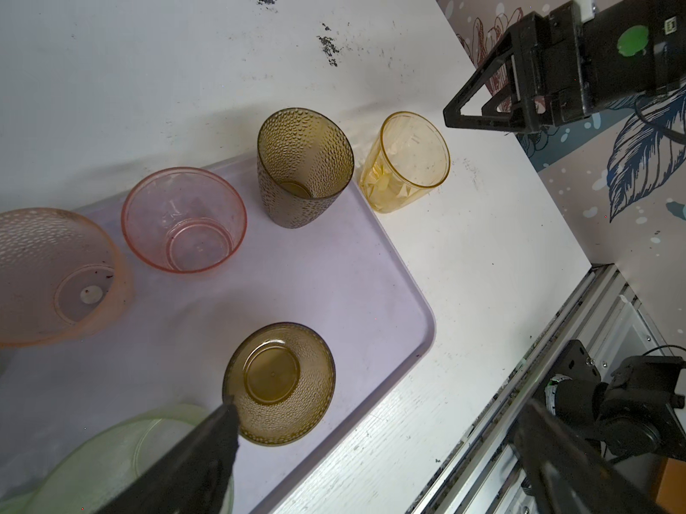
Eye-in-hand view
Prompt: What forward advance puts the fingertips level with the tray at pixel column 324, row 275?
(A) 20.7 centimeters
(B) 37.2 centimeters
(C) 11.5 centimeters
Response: (A)

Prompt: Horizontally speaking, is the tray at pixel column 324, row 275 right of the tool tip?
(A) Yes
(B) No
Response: (B)

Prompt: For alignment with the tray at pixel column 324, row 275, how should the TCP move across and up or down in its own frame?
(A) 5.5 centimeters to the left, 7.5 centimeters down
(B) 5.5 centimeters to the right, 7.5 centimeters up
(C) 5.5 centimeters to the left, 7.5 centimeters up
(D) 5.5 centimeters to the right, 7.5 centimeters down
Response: (A)

